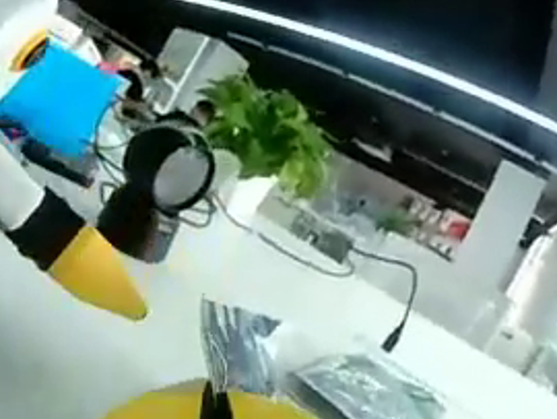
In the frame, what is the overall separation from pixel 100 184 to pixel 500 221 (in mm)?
5246

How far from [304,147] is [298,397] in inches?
27.44

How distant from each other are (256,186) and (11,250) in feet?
2.429

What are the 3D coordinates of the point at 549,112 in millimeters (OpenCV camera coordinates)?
(2520, -823, 3394)

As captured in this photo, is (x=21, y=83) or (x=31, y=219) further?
(x=21, y=83)

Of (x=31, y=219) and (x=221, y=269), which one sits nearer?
(x=31, y=219)

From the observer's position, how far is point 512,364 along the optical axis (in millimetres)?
2504

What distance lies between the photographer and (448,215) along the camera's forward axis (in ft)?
16.897

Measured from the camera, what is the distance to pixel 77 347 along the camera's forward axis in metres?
0.218

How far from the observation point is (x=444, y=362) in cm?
67.2

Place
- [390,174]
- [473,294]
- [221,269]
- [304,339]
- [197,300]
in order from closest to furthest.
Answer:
[197,300]
[304,339]
[221,269]
[473,294]
[390,174]

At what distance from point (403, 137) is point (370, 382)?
5328 mm

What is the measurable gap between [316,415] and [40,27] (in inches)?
11.68

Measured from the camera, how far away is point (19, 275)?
24.5 cm

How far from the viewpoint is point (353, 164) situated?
18.045 ft

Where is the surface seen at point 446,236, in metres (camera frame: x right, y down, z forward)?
(2.079, 0.355, 5.125)

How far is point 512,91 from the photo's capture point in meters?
3.472

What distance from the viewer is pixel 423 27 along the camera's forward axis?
133.22 inches

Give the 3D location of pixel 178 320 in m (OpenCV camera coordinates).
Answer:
(-0.077, 0.089, 0.331)

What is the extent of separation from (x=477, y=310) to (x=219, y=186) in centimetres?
77.7

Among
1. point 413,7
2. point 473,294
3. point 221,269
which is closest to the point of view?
point 221,269

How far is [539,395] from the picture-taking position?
76.8 cm

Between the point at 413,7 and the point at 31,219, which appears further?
the point at 413,7
